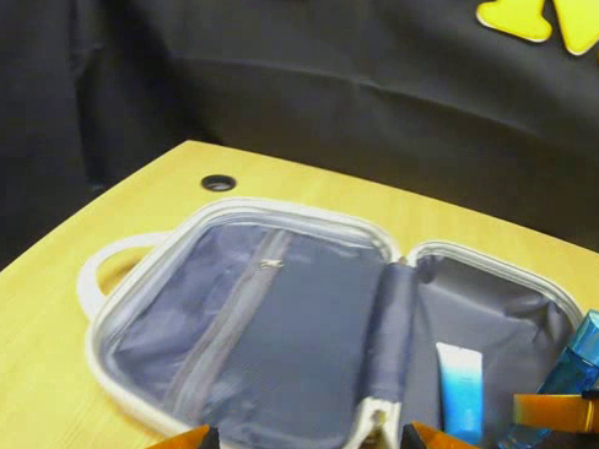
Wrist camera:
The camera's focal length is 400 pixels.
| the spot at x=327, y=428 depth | 213 mm. |
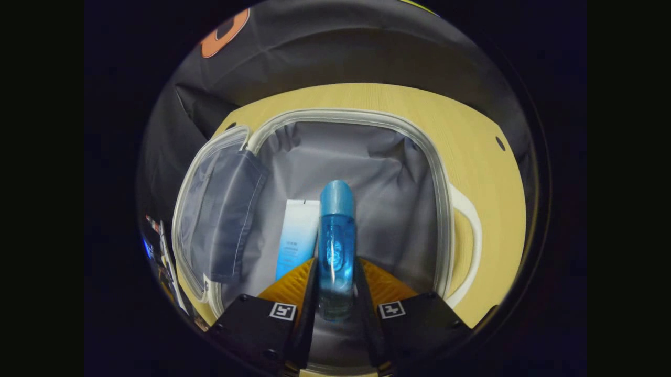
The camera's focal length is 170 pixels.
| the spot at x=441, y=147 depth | 270 mm. |
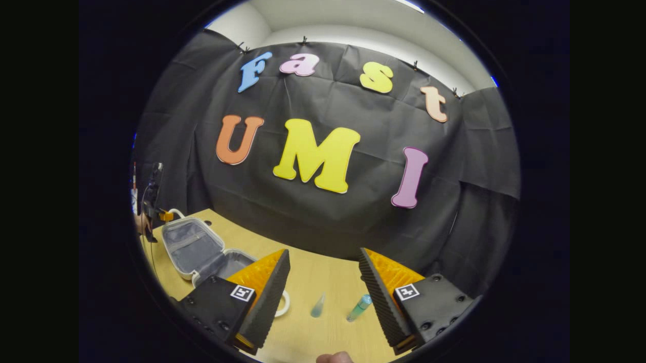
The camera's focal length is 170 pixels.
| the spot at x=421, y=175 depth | 743 mm. |
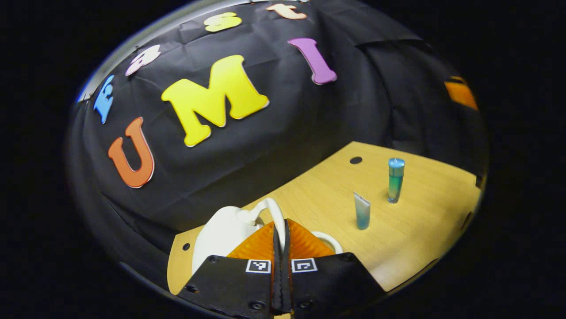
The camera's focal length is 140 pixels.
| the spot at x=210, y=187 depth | 494 mm. |
